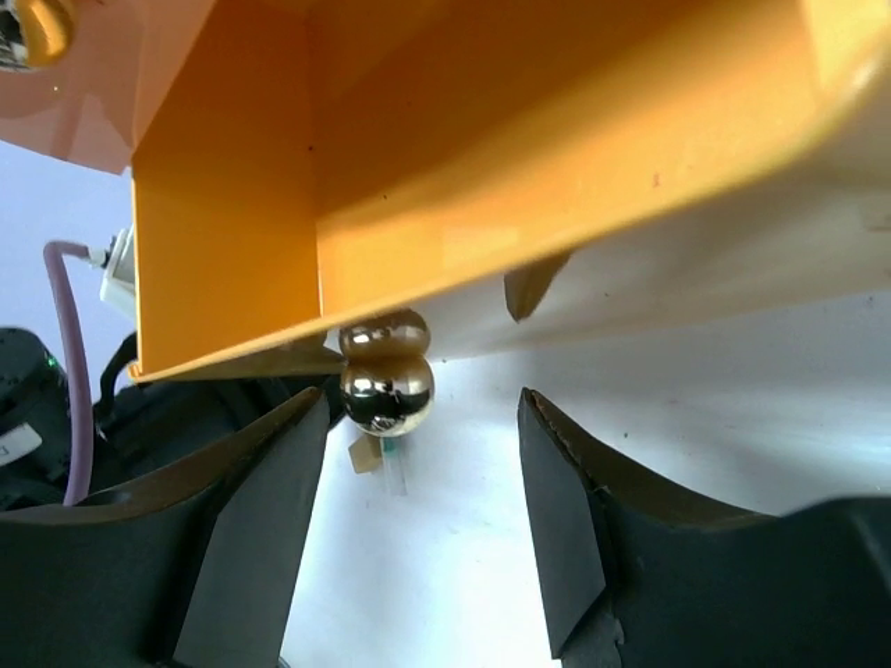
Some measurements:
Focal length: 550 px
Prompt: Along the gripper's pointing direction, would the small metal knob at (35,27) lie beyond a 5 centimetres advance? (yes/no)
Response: No.

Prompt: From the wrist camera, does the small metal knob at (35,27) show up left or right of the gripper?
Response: Left.

